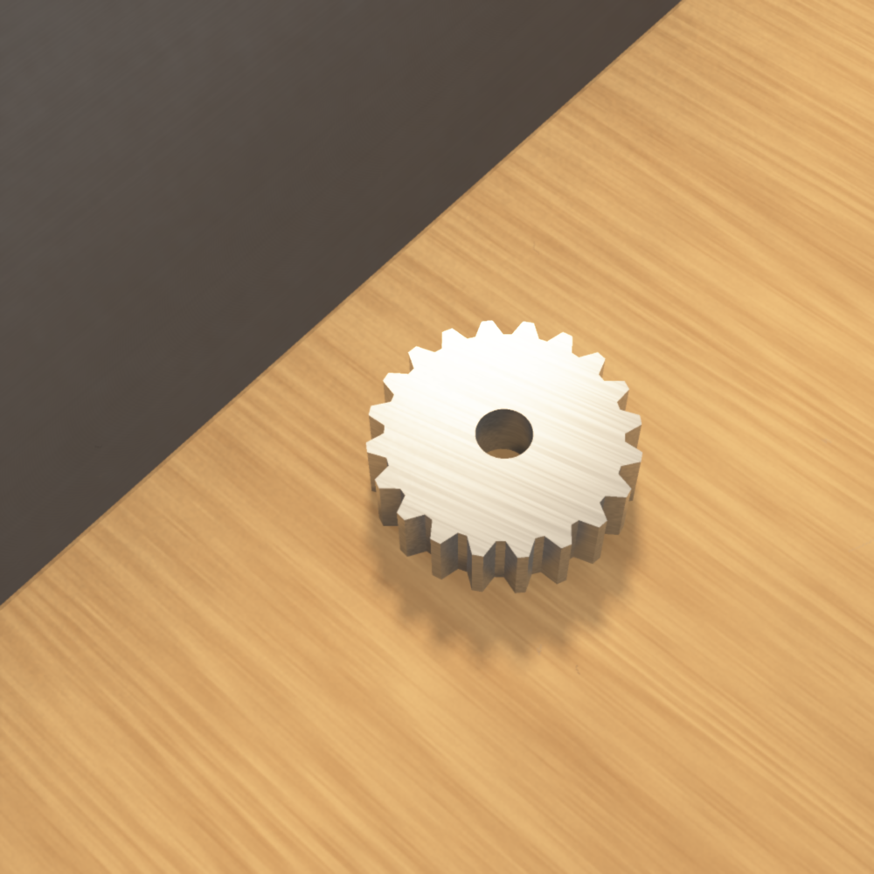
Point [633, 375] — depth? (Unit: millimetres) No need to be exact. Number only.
312
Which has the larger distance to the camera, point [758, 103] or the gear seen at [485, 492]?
point [758, 103]
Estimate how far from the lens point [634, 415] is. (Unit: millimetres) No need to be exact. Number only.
287
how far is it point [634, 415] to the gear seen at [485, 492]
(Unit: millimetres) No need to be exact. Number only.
35
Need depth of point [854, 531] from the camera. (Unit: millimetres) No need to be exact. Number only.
291
